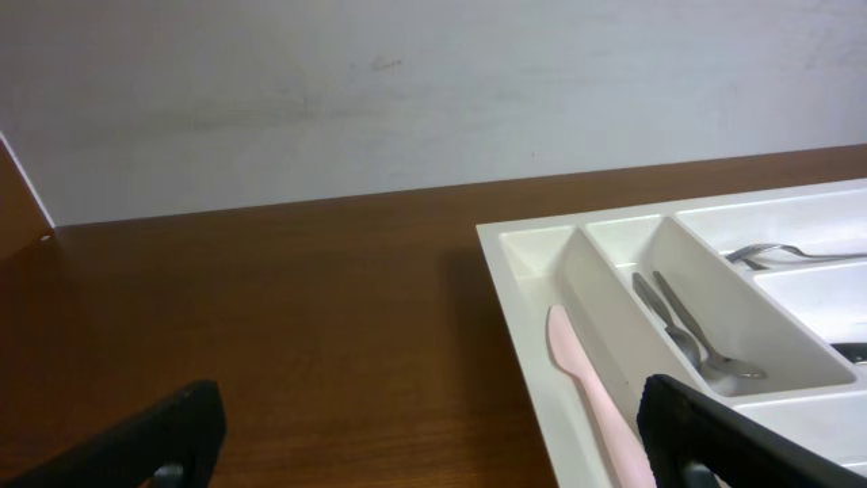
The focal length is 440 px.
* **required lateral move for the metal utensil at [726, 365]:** right
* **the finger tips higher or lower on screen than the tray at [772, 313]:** lower
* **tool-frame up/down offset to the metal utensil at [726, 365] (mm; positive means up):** -137
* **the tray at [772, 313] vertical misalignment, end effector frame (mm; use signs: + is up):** -94
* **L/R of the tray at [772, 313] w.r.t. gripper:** right
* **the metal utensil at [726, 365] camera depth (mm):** 303
